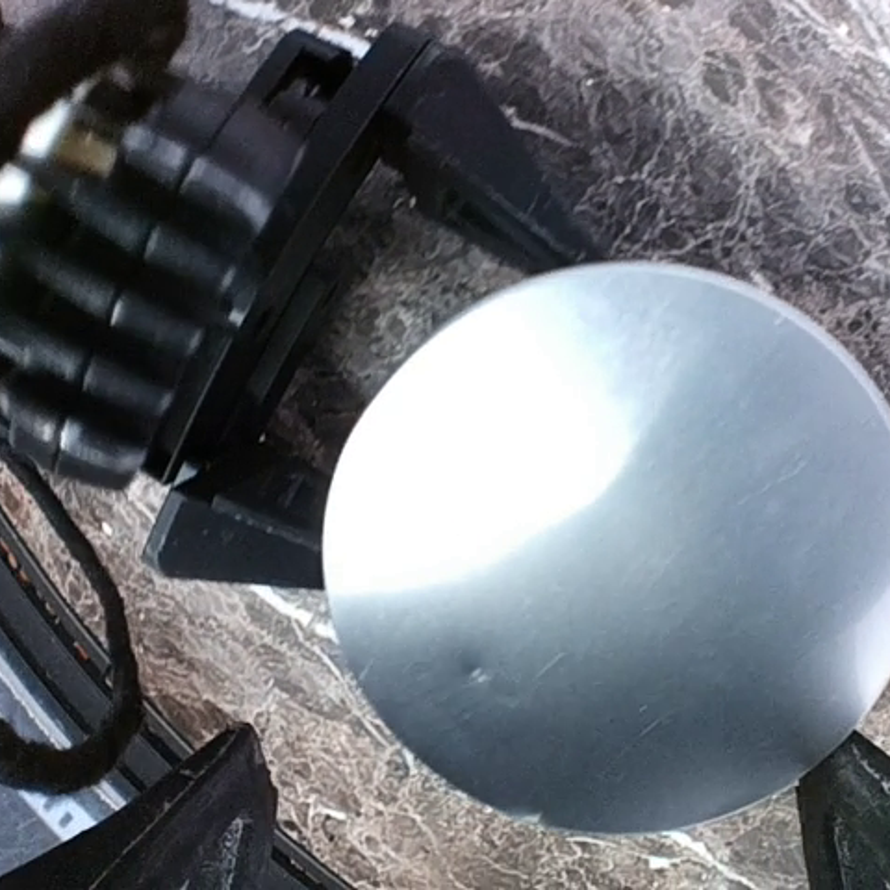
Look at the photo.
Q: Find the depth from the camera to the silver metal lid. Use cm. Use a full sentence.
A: From the lens, the silver metal lid is about 8.0 centimetres away.
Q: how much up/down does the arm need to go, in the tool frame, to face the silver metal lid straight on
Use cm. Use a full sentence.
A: In the end effector's frame, the silver metal lid's up/down displacement from the approach line is 4.4 centimetres up.
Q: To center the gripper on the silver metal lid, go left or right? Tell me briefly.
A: The silver metal lid lies to the gripper's right.
